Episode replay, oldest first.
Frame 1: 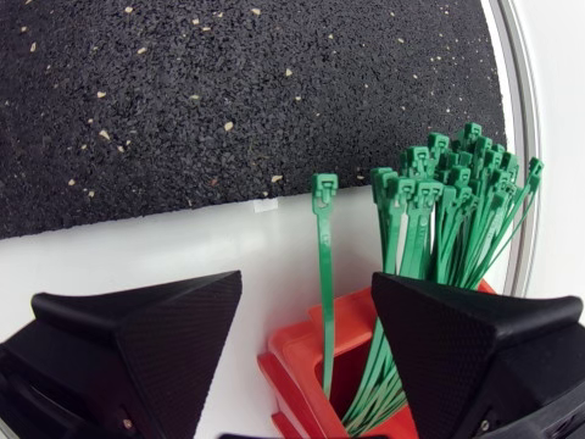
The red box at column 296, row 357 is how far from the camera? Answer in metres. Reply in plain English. It's roughly 0.106 metres from the lens.
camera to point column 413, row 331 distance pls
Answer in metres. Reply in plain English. It's about 0.076 metres away.
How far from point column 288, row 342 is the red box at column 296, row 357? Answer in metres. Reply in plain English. Around 0.010 metres, point to point.
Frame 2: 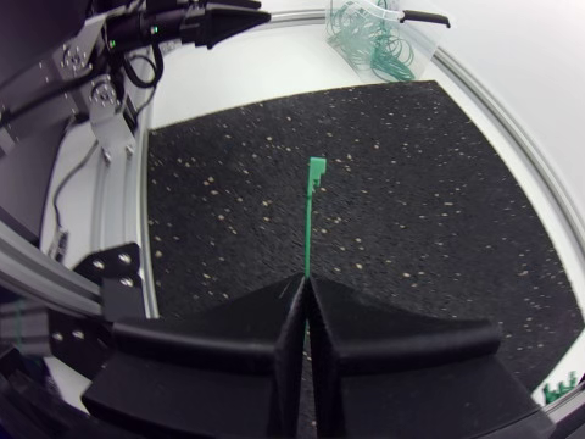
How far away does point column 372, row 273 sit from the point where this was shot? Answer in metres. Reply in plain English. That's 0.304 metres.
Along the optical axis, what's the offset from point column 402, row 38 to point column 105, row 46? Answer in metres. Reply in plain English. -0.194 metres.
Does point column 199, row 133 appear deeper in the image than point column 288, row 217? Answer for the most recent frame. Yes
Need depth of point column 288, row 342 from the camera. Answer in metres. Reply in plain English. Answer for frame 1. Somewhere near 0.115 metres.
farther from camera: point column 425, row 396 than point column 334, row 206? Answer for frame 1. No
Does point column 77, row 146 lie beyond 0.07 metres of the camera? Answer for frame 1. Yes
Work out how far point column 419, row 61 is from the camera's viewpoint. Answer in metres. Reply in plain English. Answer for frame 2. The depth is 0.456 metres.
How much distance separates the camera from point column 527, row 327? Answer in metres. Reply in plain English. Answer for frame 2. Depth: 0.260 metres.
